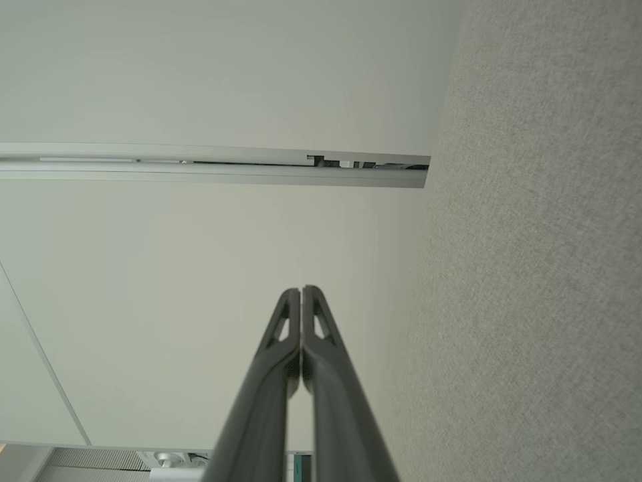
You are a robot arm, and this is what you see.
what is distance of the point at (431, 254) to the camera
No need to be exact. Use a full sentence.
In camera coordinates, the point at (431, 254) has a depth of 37 centimeters.
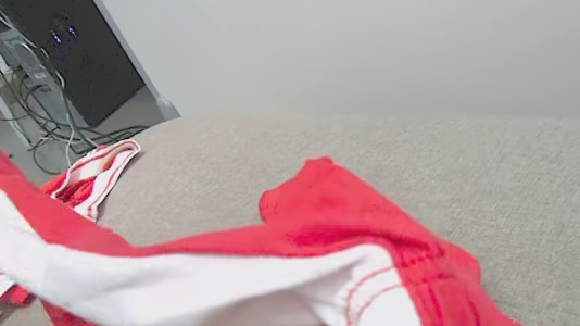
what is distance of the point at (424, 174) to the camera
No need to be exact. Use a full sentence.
In camera coordinates, the point at (424, 174) has a depth of 39 centimeters.
